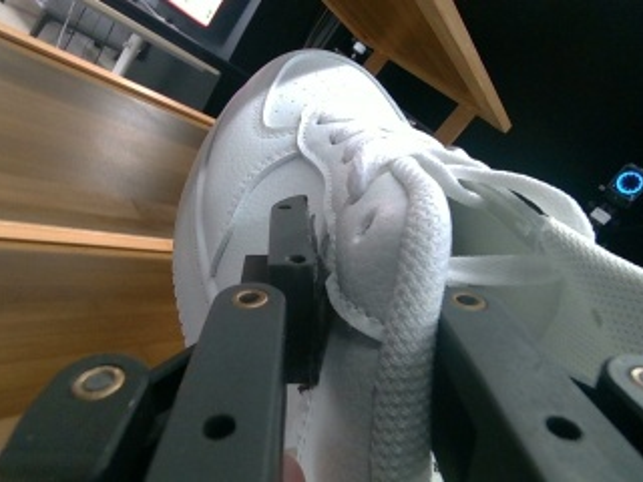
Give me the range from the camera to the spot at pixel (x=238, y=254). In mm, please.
Roughly 142 millimetres from the viewpoint.
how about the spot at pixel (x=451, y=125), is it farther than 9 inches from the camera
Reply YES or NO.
YES
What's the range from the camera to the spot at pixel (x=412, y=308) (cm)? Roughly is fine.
The depth is 8 centimetres.
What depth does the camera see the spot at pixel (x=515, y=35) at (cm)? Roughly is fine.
118 centimetres from the camera.
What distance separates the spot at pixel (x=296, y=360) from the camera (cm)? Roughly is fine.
Its depth is about 9 centimetres.
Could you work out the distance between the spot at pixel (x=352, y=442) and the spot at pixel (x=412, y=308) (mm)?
My estimate is 28 millimetres.
